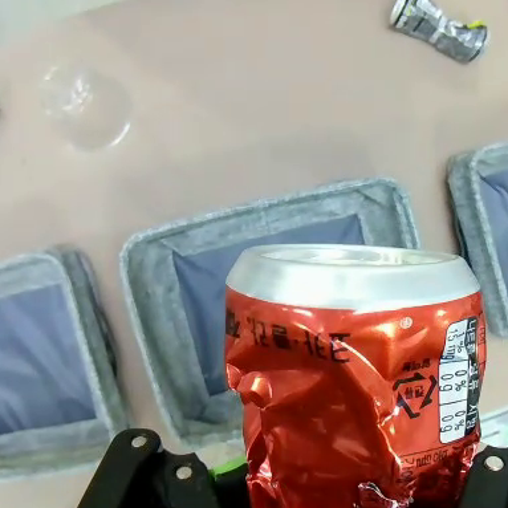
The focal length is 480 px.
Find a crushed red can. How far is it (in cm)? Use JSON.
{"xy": [356, 353], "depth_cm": 9.1}
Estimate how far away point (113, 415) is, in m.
0.441
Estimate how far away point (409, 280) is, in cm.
9.5
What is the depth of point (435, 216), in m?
0.541
